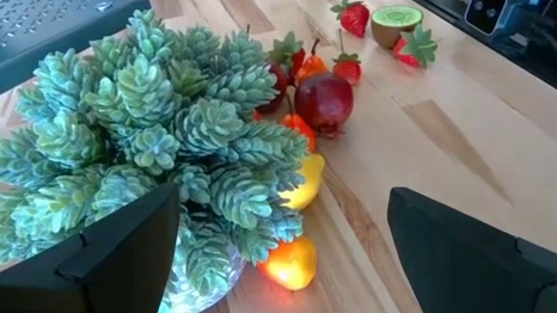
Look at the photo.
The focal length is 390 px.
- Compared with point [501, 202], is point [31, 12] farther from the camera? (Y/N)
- N
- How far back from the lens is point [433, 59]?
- Somewhere near 392 millimetres.
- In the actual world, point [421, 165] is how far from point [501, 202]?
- approx 58 millimetres
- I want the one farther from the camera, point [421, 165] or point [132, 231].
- My answer is point [421, 165].
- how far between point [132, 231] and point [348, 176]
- roughly 242 millimetres
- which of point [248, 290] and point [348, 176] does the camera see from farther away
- Point [348, 176] sits farther back.
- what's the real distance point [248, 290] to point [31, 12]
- My estimate is 212 millimetres.
